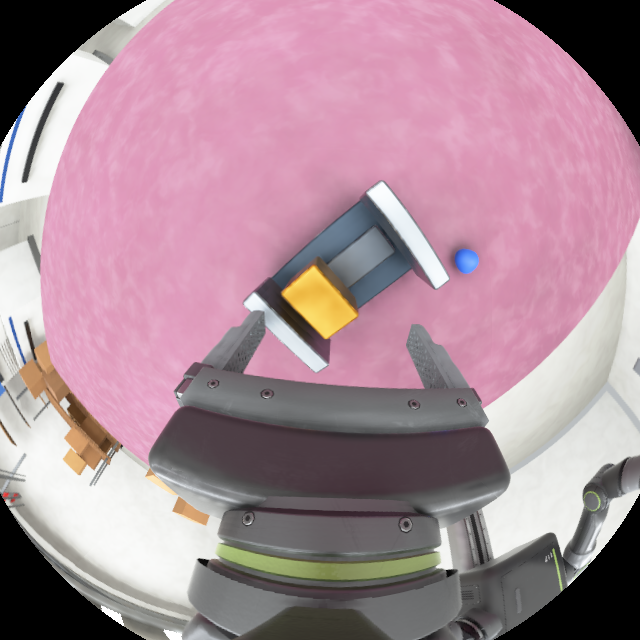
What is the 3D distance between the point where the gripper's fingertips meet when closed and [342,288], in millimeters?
49

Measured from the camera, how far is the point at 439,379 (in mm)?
103

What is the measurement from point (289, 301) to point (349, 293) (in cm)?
6.1

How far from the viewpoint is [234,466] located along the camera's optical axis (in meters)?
0.043

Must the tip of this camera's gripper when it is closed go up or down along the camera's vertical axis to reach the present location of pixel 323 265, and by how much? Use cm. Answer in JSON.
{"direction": "up", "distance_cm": 5.6}

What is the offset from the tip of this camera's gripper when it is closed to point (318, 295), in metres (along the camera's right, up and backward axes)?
(-0.014, 0.027, -0.017)

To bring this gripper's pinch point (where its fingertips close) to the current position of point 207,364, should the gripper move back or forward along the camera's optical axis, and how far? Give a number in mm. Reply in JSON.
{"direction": "back", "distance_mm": 70}

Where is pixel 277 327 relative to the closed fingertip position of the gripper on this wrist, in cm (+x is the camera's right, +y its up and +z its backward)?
(-4.9, 0.0, -1.9)

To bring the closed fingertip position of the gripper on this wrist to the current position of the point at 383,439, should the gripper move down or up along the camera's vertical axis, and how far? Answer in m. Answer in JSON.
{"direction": "down", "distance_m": 0.027}

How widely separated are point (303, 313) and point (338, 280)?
0.159ft

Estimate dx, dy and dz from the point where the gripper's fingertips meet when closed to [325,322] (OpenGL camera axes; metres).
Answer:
(-0.008, 0.004, -0.027)

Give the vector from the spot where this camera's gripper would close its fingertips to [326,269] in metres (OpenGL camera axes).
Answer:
(-0.007, 0.052, -0.030)

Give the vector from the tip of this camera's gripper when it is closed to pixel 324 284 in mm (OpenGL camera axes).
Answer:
(-10, 35, -12)

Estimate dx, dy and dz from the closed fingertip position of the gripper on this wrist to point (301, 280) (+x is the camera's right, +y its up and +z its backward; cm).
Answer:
(-2.8, 3.9, -1.2)

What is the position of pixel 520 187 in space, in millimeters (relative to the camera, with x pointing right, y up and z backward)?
(268, 177, -165)

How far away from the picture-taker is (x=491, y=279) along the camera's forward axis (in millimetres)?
228

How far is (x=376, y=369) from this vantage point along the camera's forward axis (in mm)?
302

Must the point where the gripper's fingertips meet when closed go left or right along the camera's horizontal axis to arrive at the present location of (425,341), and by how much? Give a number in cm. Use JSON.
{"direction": "right", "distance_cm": 5.6}

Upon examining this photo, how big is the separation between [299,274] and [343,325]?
5.8 centimetres

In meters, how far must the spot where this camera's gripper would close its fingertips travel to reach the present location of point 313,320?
0.034
